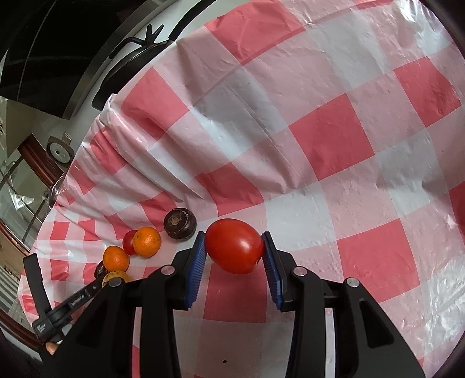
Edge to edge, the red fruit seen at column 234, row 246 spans 39 millimeters.
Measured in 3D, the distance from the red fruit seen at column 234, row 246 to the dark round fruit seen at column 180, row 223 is 111 millimeters.
